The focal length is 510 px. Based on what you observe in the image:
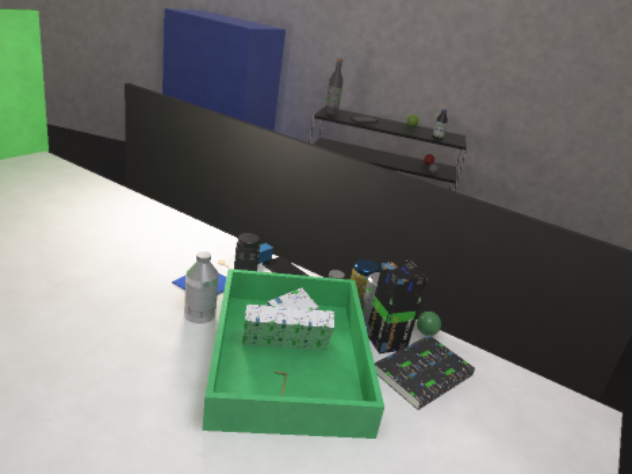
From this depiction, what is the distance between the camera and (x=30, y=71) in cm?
170.9

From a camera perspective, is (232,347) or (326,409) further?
(232,347)

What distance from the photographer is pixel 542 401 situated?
1059 millimetres

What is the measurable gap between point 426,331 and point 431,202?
48.3 cm

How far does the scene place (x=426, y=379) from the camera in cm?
103.8

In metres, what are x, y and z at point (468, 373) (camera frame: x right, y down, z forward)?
(0.322, 0.286, 1.080)

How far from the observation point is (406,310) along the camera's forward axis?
1.086 m

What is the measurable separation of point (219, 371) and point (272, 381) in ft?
0.338

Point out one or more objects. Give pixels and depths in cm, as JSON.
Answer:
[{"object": "box", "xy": [287, 327], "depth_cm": 102.6}, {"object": "bottle", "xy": [200, 290], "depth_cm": 108.6}, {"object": "jar", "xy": [246, 252], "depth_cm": 127.6}]

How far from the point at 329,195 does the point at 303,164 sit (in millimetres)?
138

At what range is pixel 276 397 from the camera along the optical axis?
0.864 metres

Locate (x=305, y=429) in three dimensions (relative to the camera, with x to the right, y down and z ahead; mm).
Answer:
(-18, 330, 891)

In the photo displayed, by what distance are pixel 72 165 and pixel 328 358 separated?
47.84 inches

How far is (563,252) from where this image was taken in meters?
1.370

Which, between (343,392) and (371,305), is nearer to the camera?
(343,392)

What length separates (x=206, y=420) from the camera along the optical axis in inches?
34.12

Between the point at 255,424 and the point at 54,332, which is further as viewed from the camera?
the point at 54,332

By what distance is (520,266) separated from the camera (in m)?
1.445
